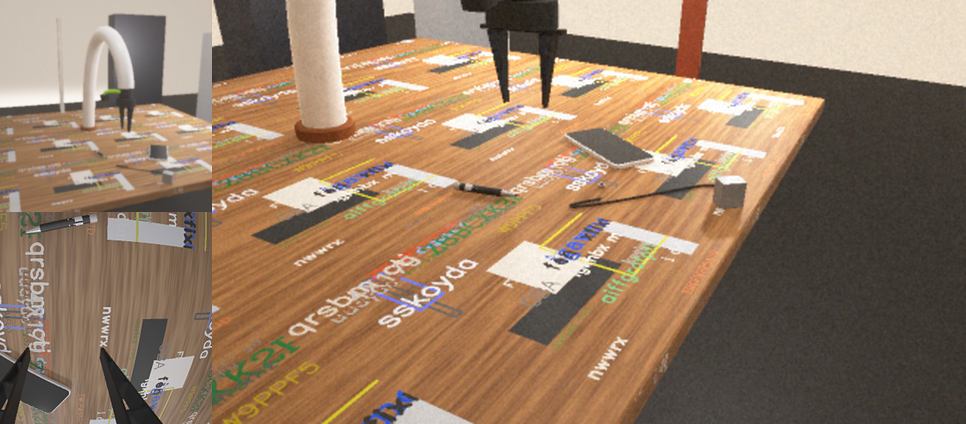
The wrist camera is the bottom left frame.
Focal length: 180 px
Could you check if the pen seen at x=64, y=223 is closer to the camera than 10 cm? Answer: No.
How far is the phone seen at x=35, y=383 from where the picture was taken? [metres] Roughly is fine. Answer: 0.26 m.
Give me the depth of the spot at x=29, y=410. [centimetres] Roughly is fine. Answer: 30 cm.
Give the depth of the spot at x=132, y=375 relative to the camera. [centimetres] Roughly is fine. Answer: 30 cm.
